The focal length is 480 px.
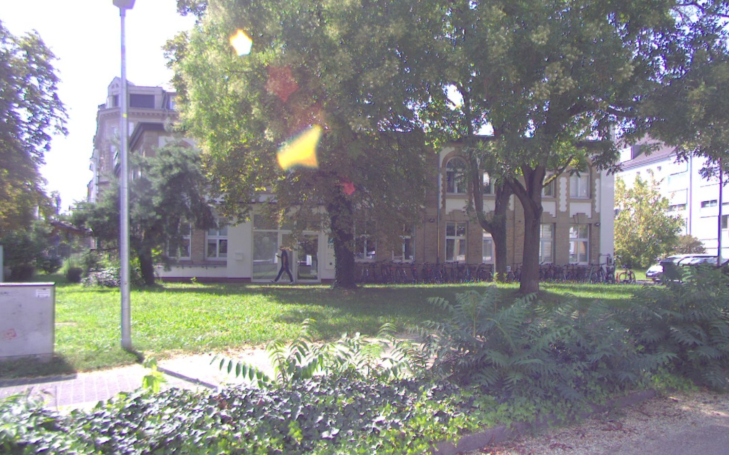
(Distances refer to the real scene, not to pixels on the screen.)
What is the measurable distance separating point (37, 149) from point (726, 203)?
182ft

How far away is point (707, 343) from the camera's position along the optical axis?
16.9 feet

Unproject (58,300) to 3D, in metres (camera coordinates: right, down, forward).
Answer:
(-7.53, 1.76, 12.22)

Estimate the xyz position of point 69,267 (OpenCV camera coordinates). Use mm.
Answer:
(-13843, 1864, 23360)

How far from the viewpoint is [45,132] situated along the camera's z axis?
31.0 metres

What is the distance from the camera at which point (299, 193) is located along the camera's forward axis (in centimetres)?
1476

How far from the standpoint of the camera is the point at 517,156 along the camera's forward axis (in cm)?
621

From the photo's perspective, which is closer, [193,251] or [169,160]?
[169,160]

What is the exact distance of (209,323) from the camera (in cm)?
861

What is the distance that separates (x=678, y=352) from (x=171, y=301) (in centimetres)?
1086

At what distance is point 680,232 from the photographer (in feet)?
149

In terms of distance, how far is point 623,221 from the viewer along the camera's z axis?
41324 mm

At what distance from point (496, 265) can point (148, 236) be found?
1387 centimetres

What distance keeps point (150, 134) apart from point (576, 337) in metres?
25.2

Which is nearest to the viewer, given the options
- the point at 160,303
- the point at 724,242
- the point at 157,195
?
the point at 160,303

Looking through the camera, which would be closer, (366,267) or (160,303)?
(160,303)

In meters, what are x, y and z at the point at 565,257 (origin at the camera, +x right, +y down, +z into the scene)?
(11.31, 1.65, 26.31)

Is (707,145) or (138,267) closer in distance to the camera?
(707,145)

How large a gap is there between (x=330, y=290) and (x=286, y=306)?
173 inches

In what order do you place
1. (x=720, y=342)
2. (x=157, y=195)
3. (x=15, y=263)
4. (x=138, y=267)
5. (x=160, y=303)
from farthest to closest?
(x=15, y=263), (x=138, y=267), (x=157, y=195), (x=160, y=303), (x=720, y=342)

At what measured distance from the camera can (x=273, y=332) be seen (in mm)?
7731

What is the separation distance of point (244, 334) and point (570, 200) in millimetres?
23537

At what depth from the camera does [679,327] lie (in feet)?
16.9
